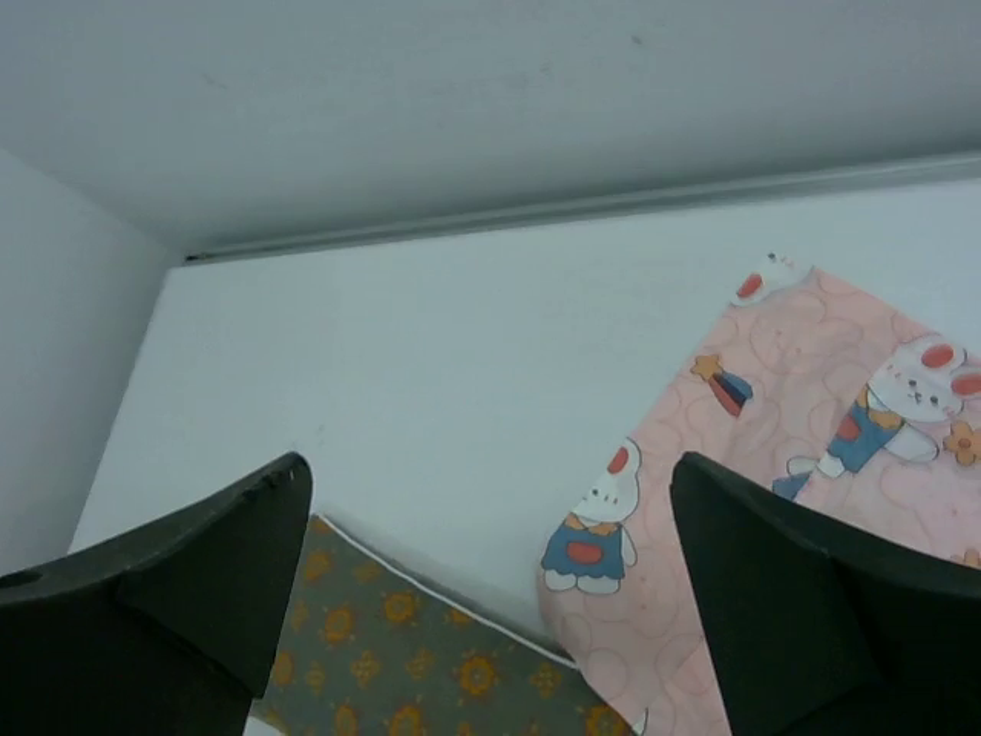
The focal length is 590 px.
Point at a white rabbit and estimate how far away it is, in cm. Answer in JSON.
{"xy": [590, 552], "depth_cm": 43.6}
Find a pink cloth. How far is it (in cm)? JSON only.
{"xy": [813, 374], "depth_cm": 42.0}
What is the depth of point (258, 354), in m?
0.664
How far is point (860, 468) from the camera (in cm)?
38.5
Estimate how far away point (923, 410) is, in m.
0.382
